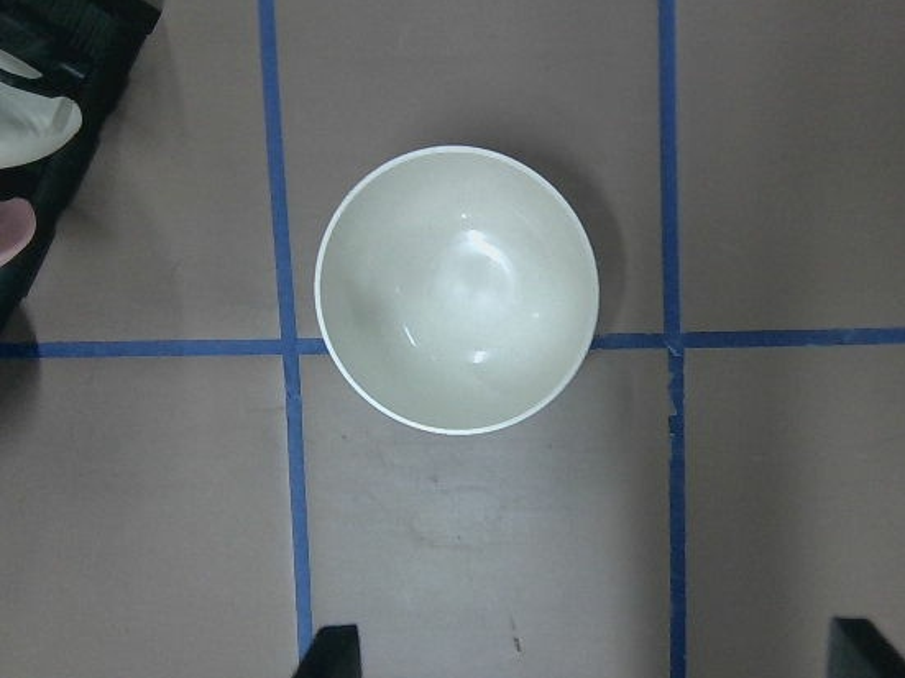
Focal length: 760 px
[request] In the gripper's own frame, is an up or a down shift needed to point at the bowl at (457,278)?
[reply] Up.
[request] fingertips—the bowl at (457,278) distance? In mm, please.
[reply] 329 millimetres.
